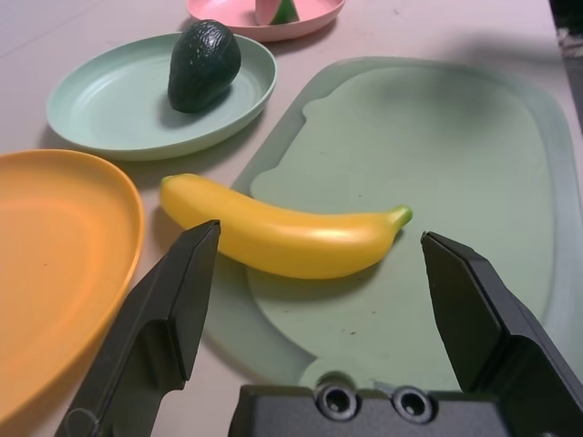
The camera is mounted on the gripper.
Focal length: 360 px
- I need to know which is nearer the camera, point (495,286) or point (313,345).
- point (495,286)
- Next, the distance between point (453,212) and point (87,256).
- 9.0 in
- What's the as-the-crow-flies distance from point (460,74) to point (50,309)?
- 14.5 in
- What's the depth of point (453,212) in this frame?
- 8.7 in
